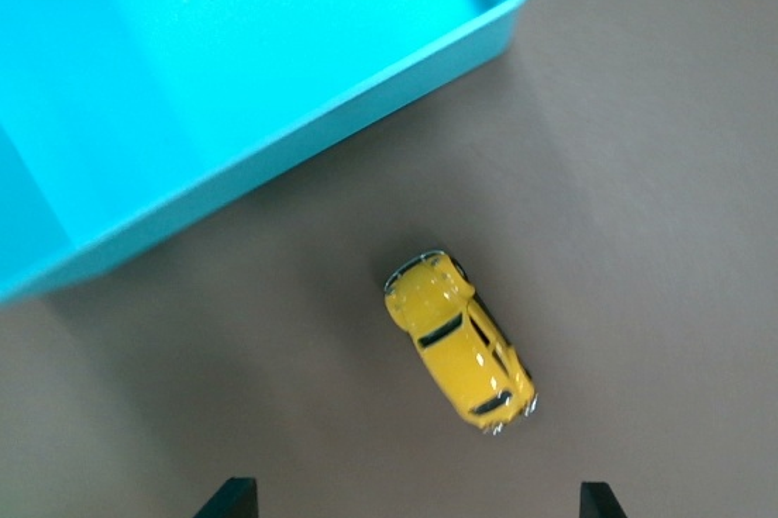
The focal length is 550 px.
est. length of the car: 10.9 centimetres
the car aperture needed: 4.6 centimetres
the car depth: 30.0 centimetres
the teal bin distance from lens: 31.5 centimetres
